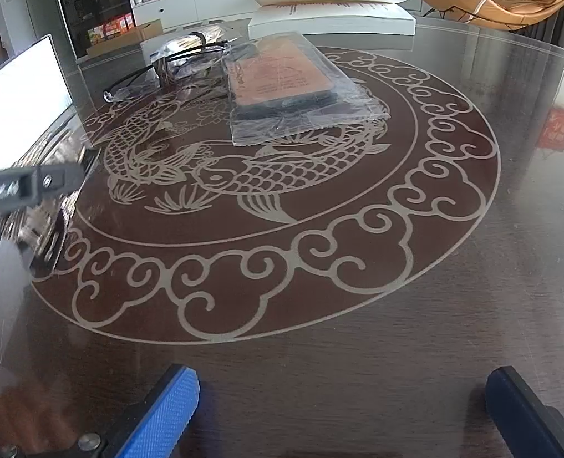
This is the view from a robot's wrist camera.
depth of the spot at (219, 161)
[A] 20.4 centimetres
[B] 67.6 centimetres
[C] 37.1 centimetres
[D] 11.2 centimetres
A
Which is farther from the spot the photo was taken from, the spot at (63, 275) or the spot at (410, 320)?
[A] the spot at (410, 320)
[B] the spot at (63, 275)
B
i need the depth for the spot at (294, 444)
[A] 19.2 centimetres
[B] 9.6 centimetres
B
